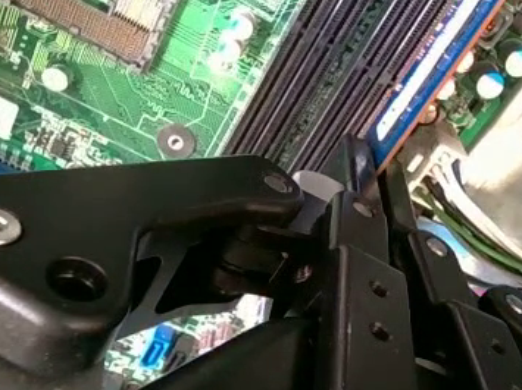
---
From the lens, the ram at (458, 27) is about 5.5 inches away.
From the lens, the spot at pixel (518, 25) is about 6.1 inches away.
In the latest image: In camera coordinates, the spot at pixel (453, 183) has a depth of 6.0 inches.
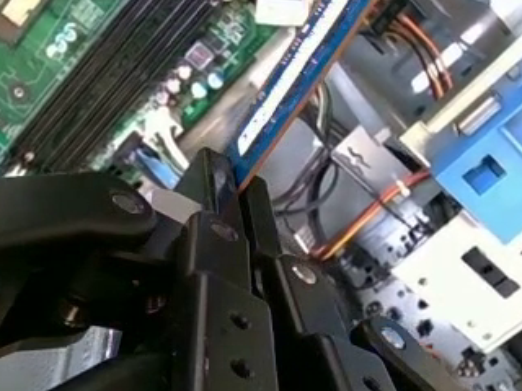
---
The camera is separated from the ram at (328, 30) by 5.8 inches.
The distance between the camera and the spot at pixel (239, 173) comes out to 6.1 inches.
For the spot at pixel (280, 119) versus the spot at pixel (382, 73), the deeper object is the spot at pixel (382, 73).
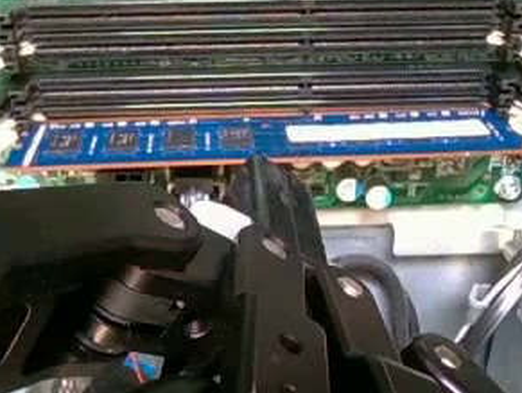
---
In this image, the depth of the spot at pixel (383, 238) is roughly 9.7 inches.
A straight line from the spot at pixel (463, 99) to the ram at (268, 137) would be 2.3 inches long.
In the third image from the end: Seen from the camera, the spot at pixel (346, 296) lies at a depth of 3.4 inches.
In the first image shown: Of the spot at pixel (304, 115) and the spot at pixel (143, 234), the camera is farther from the spot at pixel (304, 115).
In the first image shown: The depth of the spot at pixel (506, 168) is 7.5 inches.
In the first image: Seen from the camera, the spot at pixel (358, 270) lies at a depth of 3.7 inches.
